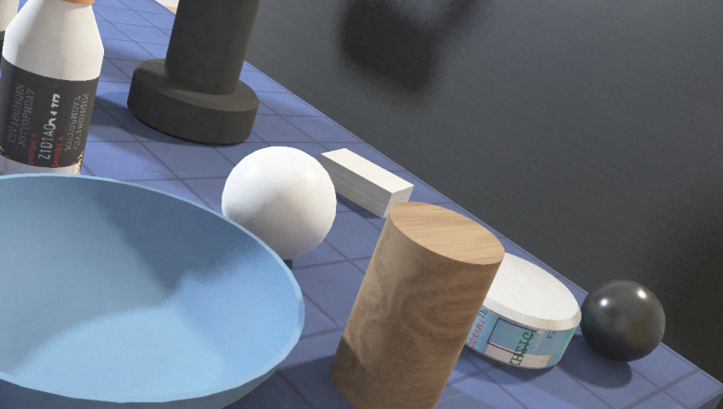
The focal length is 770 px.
**Question:** distance from camera to the spot at pixel (544, 259)? Round it.
**Answer:** 0.94 meters

**Question:** Distance from camera: which is greater, the spot at pixel (366, 25) or the block at (365, 181)?
**Answer:** the spot at pixel (366, 25)

**Question:** Need depth of the ball at (281, 199) from the camera. Round it.
**Answer:** 0.42 meters

**Question:** camera distance: the spot at pixel (601, 10) less than the spot at pixel (174, 305)?
**Answer:** nope

